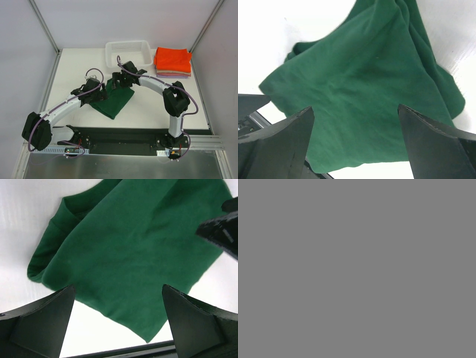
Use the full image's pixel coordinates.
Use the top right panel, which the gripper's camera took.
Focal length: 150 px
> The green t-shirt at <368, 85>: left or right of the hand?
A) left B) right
B) right
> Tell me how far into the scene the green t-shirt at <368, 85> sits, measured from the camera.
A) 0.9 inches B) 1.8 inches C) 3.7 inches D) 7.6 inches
D) 7.6 inches
